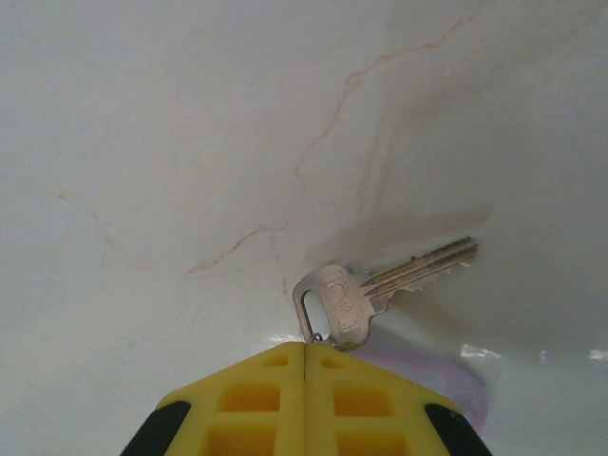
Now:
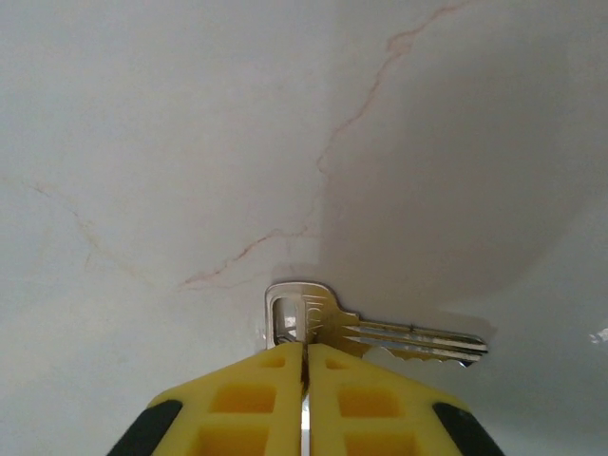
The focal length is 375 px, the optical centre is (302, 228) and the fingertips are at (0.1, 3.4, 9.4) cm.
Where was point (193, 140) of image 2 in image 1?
[195, 153]
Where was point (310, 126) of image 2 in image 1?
[289, 142]
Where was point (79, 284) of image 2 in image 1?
[96, 279]
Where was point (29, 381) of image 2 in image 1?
[49, 372]
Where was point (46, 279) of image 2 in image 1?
[66, 276]
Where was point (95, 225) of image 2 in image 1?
[111, 226]
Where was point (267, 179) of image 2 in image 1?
[255, 184]
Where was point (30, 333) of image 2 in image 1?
[51, 327]
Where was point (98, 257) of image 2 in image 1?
[113, 255]
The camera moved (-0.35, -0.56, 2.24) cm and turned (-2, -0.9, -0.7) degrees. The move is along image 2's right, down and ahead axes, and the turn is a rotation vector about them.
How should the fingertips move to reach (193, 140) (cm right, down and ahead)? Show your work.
Match in image 1: (195, 153)
Lens distortion: small
Without the rotation = (195, 153) rotated by (2, 0.9, 0.7) degrees = (202, 138)
Shift in x = 202 - 193 = 9 px, too small to triangulate
Depth by eye ≈ 9.5 cm
Right of the camera = (x - centre x) · depth / focal length = (193 - 302) · 9.5 / 375 = -2.8 cm
Down from the camera = (y - centre y) · depth / focal length = (140 - 228) · 9.5 / 375 = -2.2 cm
From the fingertips = (right, down, depth) - fingertips = (-2.8, -2.2, 9.5) - (0.1, 3.4, 9.4) = (-2.9, -5.6, 0.1) cm
Between the fingers? no
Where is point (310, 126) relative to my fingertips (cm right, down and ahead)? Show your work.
Match in image 1: (289, 142)
Lens distortion: small
Without the rotation = (289, 142) rotated by (2, 0.9, 0.7) degrees = (296, 128)
Shift in x = 296 - 310 = -14 px
Pixels from centre = 296 - 302 = -6 px
Depth = (focal length · move right - pixels from centre · move ahead) / shift = (375 · (-0.35) - (-6) · 2.24) / (-14) = (-131.25 - (-13.44)) / (-14) = -117.81 / (-14) = 8.4 cm
Right of the camera = (x - centre x) · depth / focal length = (310 - 302) · 8.4 / 375 = 0.2 cm
Down from the camera = (y - centre y) · depth / focal length = (126 - 228) · 8.4 / 375 = -2.3 cm
From the fingertips = (right, down, depth) - fingertips = (0.2, -2.3, 8.4) - (0.1, 3.4, 9.4) = (0.1, -5.7, -1.0) cm
Between the fingers? no
